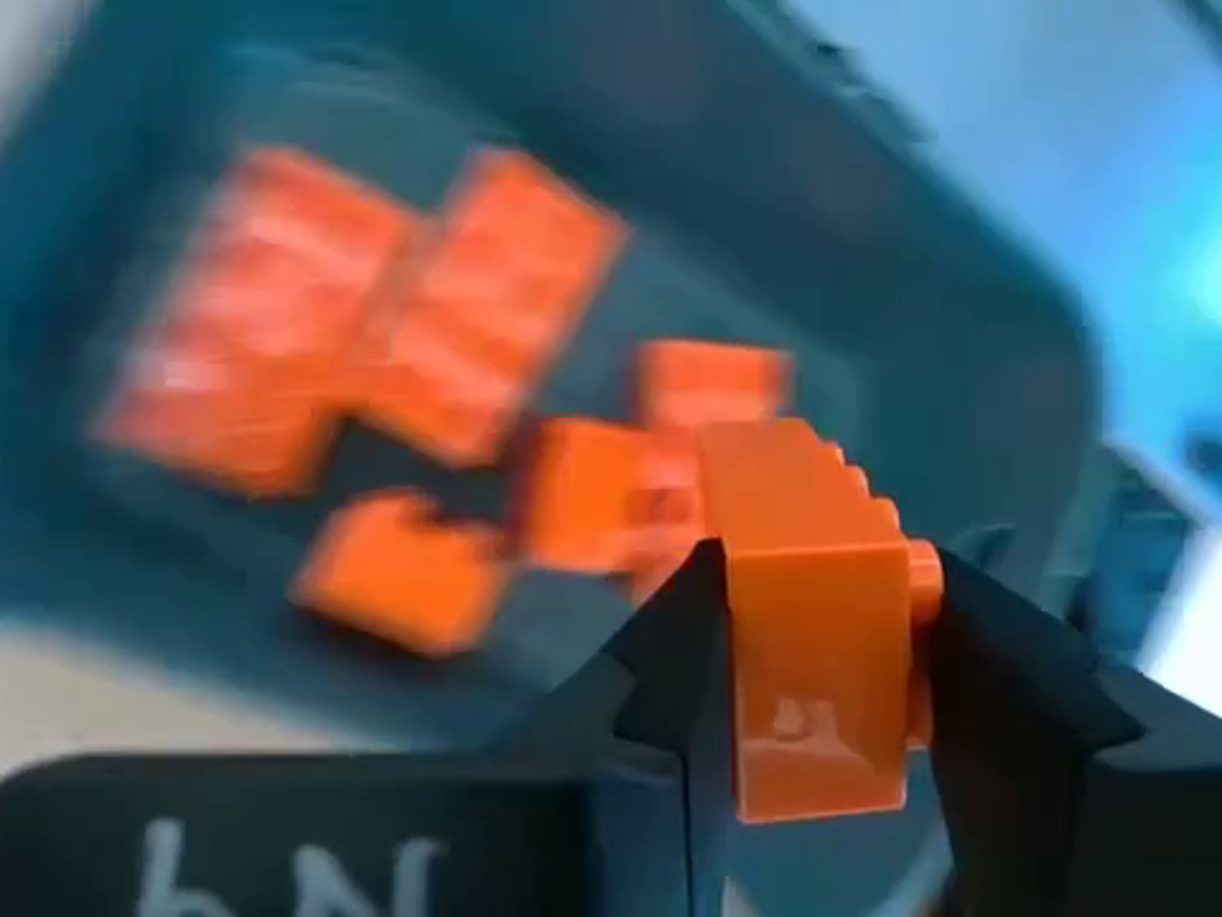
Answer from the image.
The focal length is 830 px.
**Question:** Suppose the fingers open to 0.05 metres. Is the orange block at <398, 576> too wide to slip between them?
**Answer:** Nope

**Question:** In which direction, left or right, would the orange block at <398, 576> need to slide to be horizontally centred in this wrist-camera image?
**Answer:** right

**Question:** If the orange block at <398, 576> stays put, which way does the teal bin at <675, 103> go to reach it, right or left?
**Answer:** left

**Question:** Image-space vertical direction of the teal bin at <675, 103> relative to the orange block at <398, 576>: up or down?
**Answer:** up

